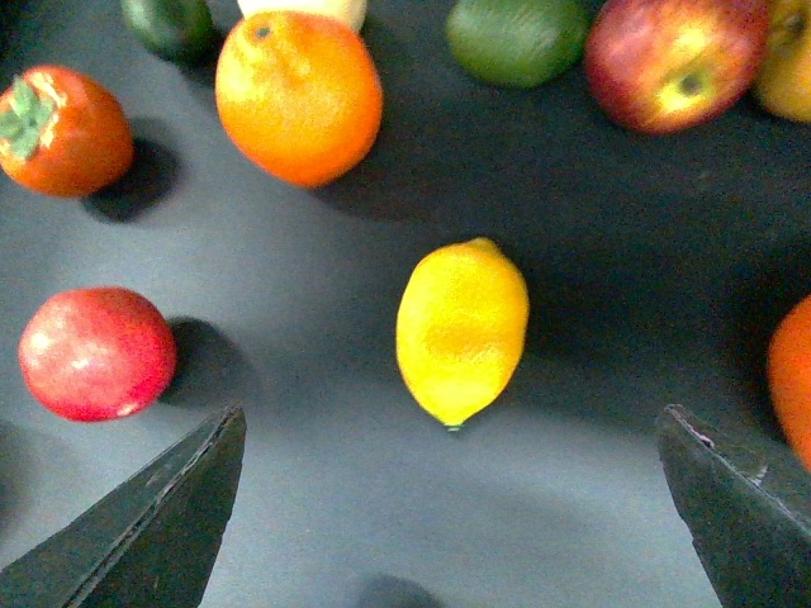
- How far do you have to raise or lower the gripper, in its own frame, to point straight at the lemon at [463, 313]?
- 1.9 inches down
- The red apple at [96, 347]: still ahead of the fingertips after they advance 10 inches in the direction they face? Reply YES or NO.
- NO
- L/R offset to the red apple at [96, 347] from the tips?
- 6.9 inches left
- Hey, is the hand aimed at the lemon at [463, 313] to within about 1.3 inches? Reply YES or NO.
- NO
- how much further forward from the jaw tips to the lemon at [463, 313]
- 5.0 inches
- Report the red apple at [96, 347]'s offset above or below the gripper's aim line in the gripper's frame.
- 3.3 inches down
